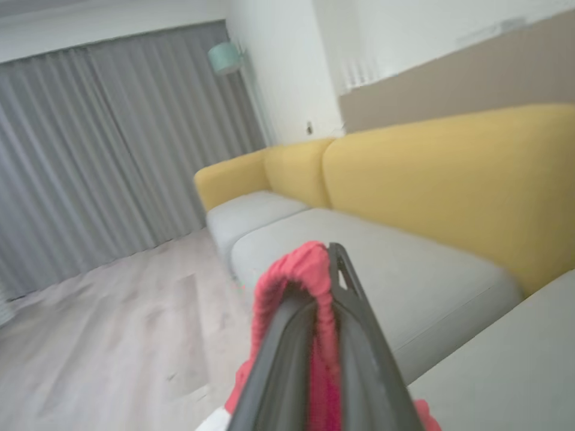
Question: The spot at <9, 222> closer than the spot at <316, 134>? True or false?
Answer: false

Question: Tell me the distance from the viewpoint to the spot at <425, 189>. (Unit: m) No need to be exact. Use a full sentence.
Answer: From the lens, the spot at <425, 189> is about 0.9 meters away.

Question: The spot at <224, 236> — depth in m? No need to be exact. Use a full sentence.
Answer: In camera coordinates, the spot at <224, 236> has a depth of 1.8 meters.

